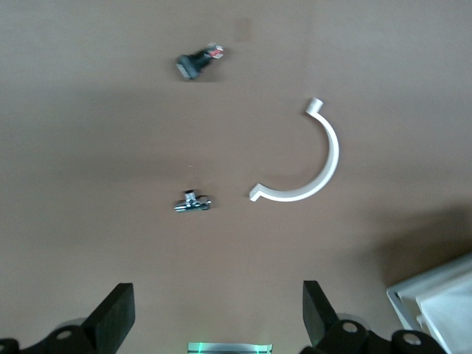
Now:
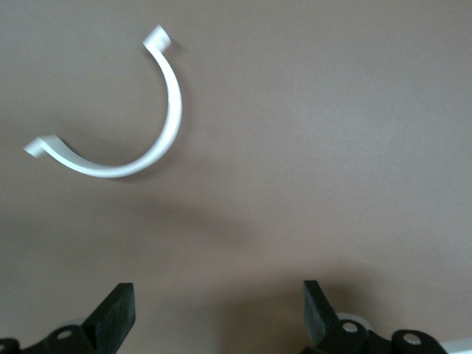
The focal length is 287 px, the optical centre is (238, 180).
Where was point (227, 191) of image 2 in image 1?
[373, 180]
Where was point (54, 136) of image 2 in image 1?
[258, 183]
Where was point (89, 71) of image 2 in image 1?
[269, 138]
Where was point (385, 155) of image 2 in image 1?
out of view
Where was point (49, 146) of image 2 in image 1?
[261, 192]
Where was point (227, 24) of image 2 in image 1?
[354, 76]
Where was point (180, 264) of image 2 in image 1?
[350, 231]
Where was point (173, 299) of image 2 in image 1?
[350, 252]
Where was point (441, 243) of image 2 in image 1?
out of view
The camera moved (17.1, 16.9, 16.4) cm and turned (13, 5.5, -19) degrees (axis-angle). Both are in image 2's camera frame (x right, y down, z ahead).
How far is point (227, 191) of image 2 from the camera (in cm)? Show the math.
Same point in image 1: (373, 180)
Lens distortion: small
Corrected for the turn = (373, 180) rotated by (-13, -5.5, 19) degrees = (328, 284)
Disparity in x = 328 - 227 = 101 px
Pixels from centre = 328 - 238 = 90 px
Depth = (focal length × move right - pixels from centre × move ahead) / disparity = (287 × 17.1 - 90 × 16.4) / 101 = (4907.7 - 1476) / 101 = 3431.7 / 101 = 34.0 cm
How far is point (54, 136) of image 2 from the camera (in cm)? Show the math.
Same point in image 1: (258, 183)
Lens distortion: small
Corrected for the turn = (258, 183) rotated by (-13, -5.5, 19) degrees = (218, 250)
Disparity in x = 218 - 54 = 164 px
Pixels from centre = 218 - 238 = -20 px
Depth = (focal length × move right - pixels from centre × move ahead) / disparity = (287 × 17.1 - (-20) × 16.4) / 164 = (4907.7 - (-328)) / 164 = 5235.7 / 164 = 31.9 cm
